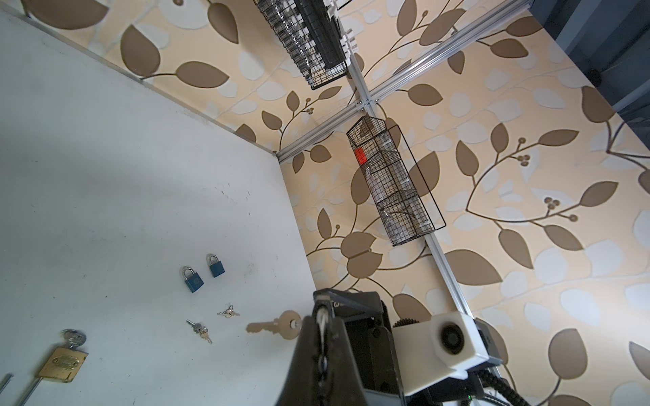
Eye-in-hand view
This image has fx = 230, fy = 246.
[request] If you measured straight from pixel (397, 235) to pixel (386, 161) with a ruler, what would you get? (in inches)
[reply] 10.6 inches
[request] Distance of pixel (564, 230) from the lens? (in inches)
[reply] Pixel (564, 230) sits about 23.0 inches away.
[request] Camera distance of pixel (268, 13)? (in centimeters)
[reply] Maybe 34.5 centimeters.
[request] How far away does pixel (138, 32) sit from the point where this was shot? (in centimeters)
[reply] Depth: 44.0 centimeters.
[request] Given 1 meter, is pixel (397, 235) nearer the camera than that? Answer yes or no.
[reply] Yes
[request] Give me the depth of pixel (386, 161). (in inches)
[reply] Maybe 30.2 inches.
